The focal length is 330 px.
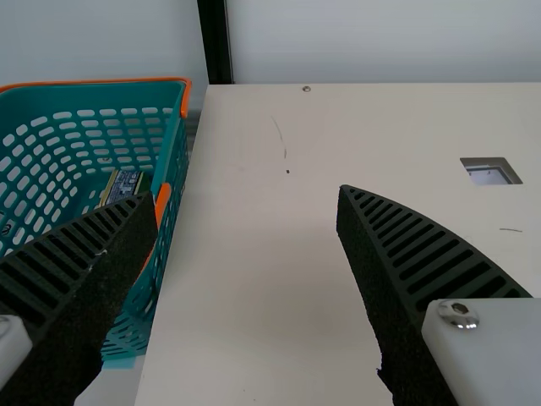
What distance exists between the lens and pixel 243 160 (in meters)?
0.44

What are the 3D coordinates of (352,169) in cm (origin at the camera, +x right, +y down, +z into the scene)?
(10.7, -3.6, 42.8)

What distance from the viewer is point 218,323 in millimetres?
298

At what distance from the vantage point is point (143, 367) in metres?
0.27

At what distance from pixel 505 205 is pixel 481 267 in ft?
1.24

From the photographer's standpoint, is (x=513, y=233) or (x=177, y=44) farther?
(x=177, y=44)

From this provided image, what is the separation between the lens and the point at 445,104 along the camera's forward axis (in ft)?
1.73

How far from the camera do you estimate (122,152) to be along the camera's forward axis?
1.887 ft

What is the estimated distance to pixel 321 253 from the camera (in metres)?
0.35

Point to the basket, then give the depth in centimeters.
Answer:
[76, 96], 50.2 centimeters

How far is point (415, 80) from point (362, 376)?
547mm

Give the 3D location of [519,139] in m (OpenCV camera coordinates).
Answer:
(0.356, -0.083, 0.468)

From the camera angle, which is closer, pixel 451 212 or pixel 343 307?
pixel 343 307

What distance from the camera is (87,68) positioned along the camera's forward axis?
0.60 metres

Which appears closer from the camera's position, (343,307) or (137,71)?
(343,307)

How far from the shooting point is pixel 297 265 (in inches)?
13.25

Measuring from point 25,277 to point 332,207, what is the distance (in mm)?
333

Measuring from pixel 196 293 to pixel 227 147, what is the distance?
21.5cm
